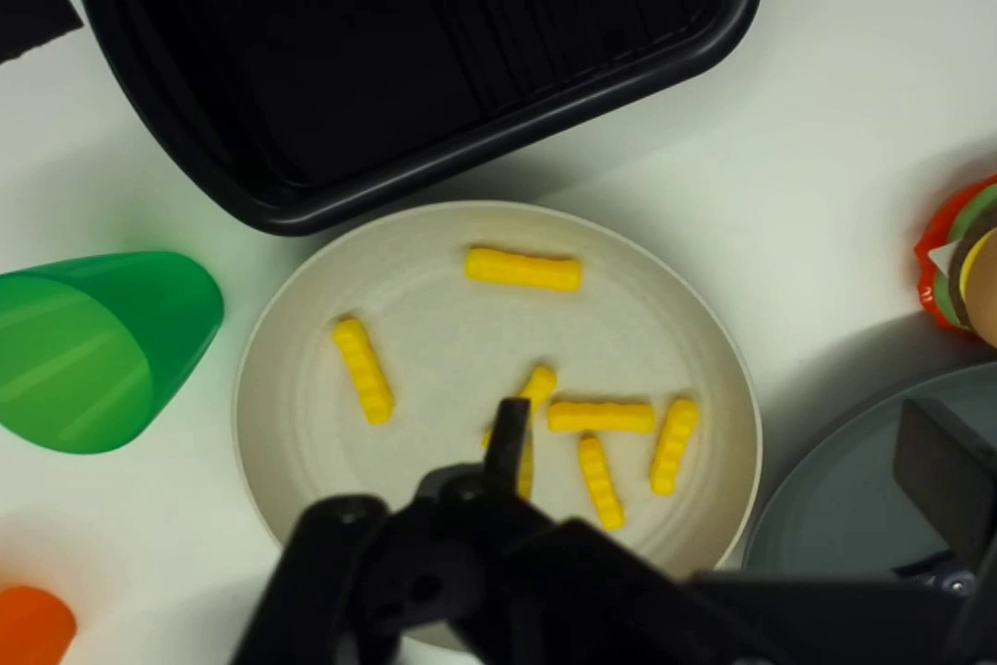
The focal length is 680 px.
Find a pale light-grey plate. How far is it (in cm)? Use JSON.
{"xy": [429, 341], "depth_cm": 33.7}
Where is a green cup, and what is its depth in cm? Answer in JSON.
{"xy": [106, 351], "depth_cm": 31.7}
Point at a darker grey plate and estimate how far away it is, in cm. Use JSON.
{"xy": [846, 507], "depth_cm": 36.1}
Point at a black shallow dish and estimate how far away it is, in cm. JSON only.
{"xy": [402, 92], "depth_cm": 29.3}
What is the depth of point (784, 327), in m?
0.332
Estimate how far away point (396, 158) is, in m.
0.285
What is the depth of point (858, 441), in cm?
34.2
